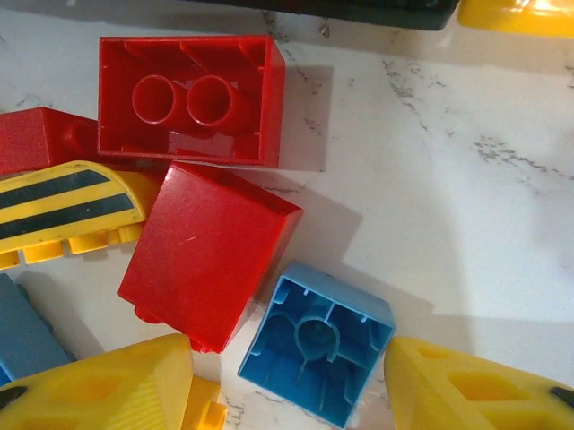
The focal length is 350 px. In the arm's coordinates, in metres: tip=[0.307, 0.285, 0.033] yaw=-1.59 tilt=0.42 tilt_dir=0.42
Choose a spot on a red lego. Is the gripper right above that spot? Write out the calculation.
Red lego: at (218, 232)
Going straight down, the gripper lands at: (295, 340)
Error right in the picture ≈ -0.016 m
Error up in the picture ≈ 0.033 m
Picture right, in the arm's axes = (cos(yaw), sin(yaw)) = (cos(-1.59), sin(-1.59)) = (-0.019, -1.000)
Picture up, in the arm's axes = (-sin(yaw), cos(yaw)) = (1.000, -0.019)
Move = error right × picture right + error up × picture up = -0.016 × (-0.019, -1.000) + 0.033 × (1.000, -0.019) = (0.033, 0.015) m
Goal = tip + move = (0.307, 0.285) + (0.033, 0.015) = (0.340, 0.300) m
Distance to move = √(0.033² + 0.015²) = 0.036 m
Lined up (within 0.02 m)? 0.036 ≥ 0.02, so no
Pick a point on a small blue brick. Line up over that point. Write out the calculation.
Small blue brick: at (324, 335)
Going straight down, the gripper lands at: (295, 340)
Error right in the picture ≈ 0.008 m
Error up in the picture ≈ 0.001 m
Picture right, in the arm's axes = (cos(yaw), sin(yaw)) = (cos(-1.59), sin(-1.59)) = (-0.019, -1.000)
Picture up, in the arm's axes = (-sin(yaw), cos(yaw)) = (1.000, -0.019)
Move = error right × picture right + error up × picture up = 0.008 × (-0.019, -1.000) + 0.001 × (1.000, -0.019) = (0.001, -0.008) m
Goal = tip + move = (0.307, 0.285) + (0.001, -0.008) = (0.308, 0.277) m
Distance to move = √(0.001² + (-0.008)²) = 0.008 m
Lined up before the move (within 0.02 m)? 0.008 < 0.02, so yes
